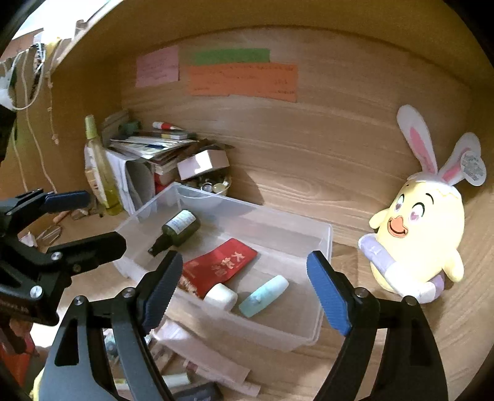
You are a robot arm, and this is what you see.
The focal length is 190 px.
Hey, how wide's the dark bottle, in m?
0.039 m
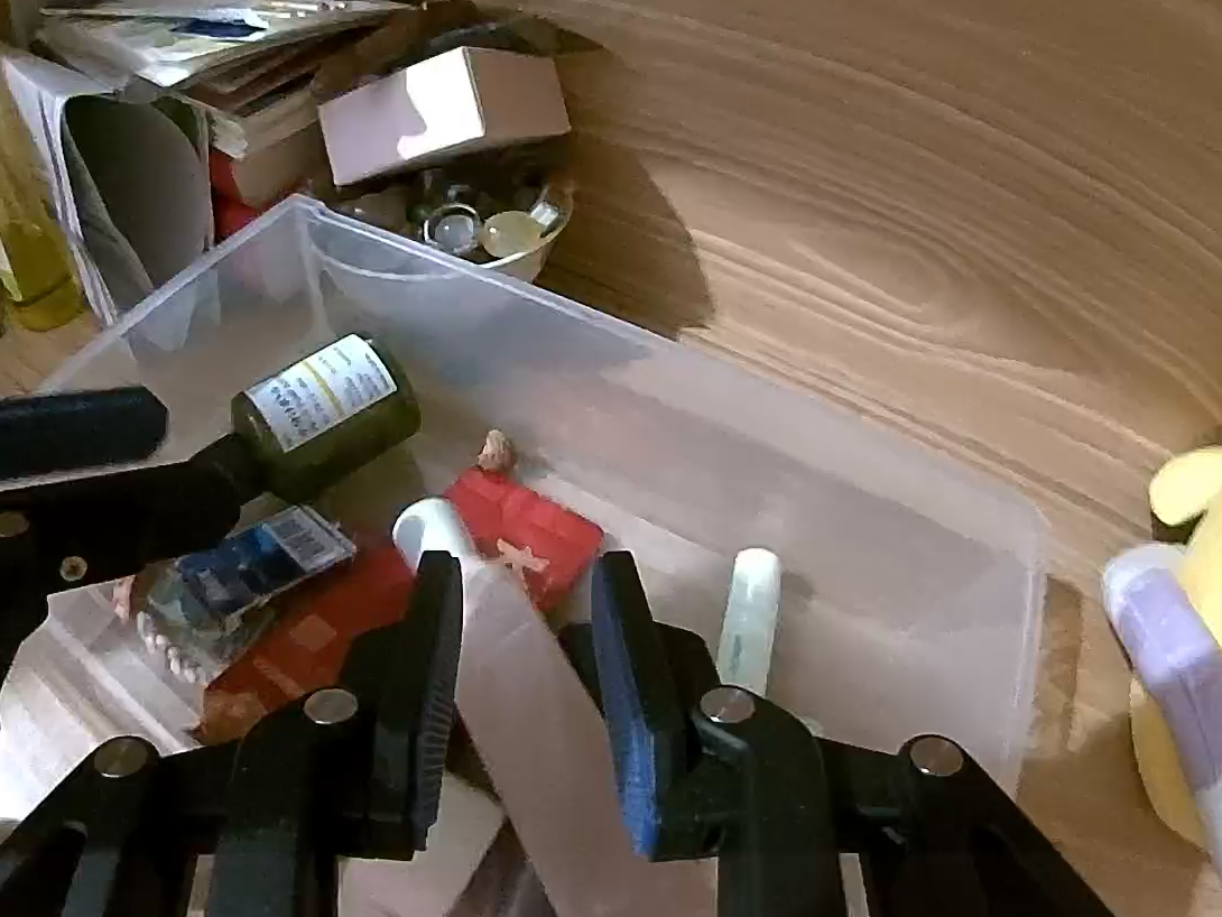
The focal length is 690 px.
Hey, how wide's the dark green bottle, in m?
0.054 m
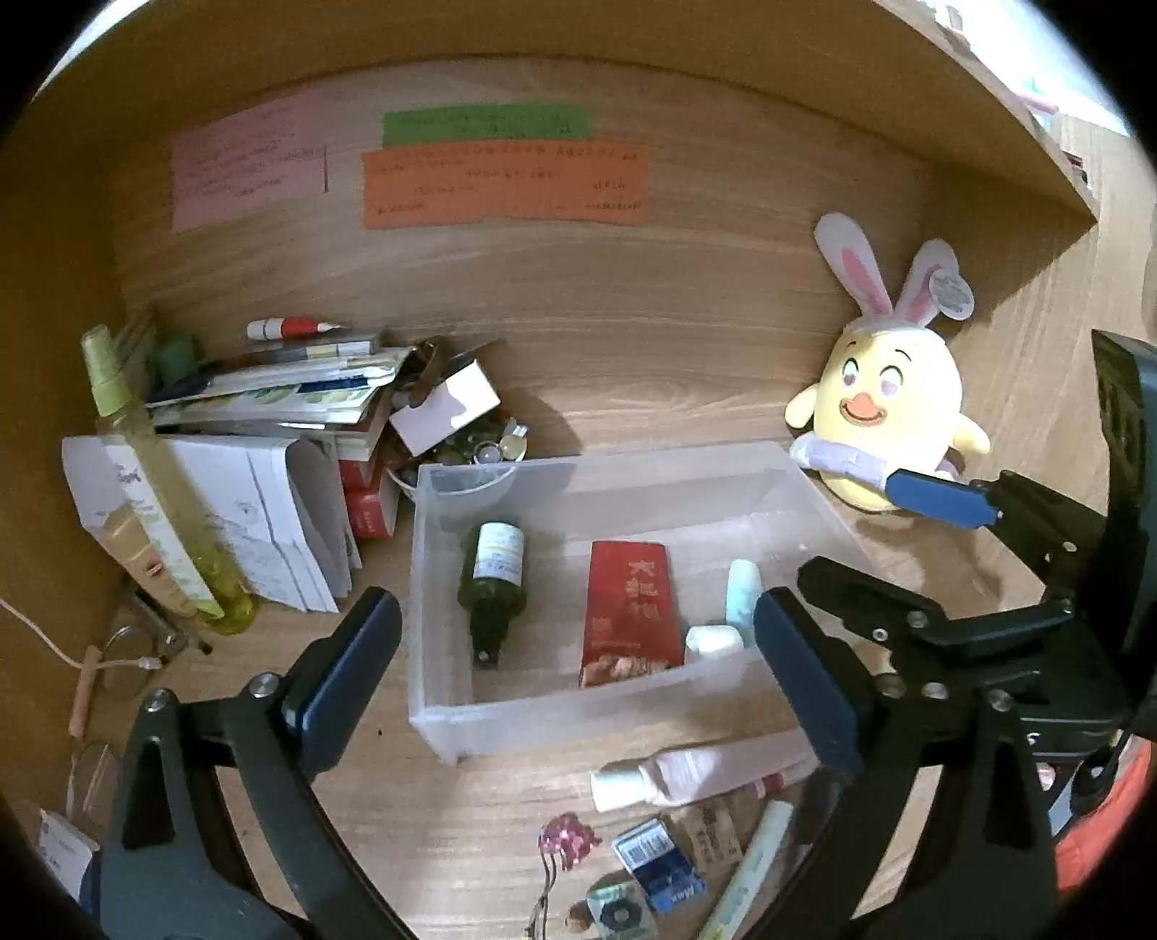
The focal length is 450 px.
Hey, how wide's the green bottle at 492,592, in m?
0.040 m
